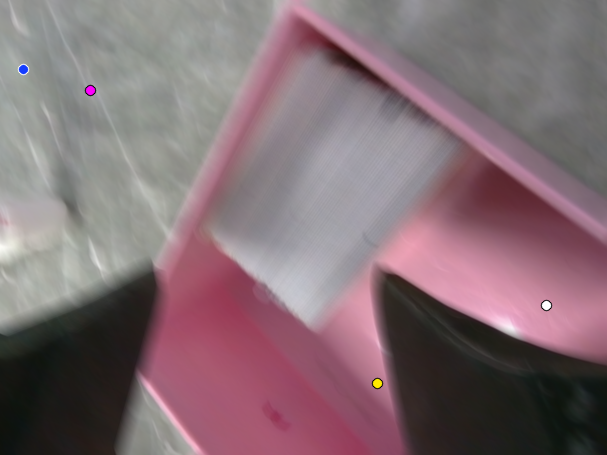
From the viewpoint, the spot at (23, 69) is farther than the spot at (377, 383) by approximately 4.2 inches.
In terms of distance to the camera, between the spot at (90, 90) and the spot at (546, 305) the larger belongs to the spot at (90, 90).
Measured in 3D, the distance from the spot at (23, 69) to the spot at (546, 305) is 15.2 inches.
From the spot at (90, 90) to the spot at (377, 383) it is 10.4 inches.
